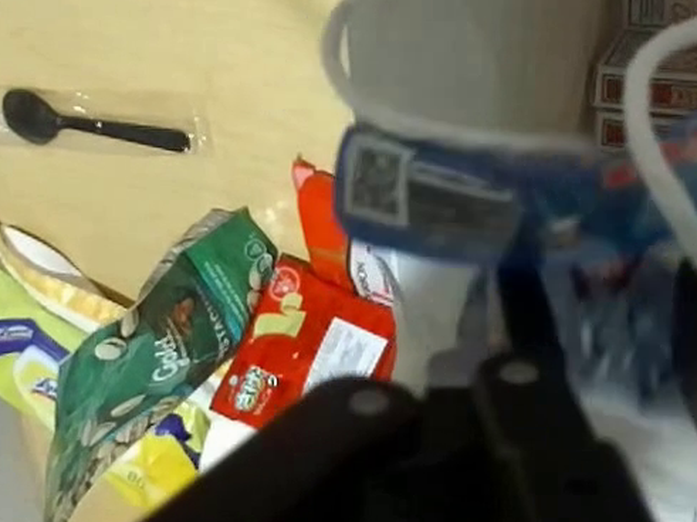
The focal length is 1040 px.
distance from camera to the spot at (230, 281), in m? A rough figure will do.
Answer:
0.62 m
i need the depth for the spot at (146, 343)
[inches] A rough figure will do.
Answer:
21 in
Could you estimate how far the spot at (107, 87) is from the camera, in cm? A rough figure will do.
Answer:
64 cm
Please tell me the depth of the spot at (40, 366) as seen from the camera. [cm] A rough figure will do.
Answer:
75 cm
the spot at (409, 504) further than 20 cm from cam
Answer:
no
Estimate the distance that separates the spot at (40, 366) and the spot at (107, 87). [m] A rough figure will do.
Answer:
0.22 m
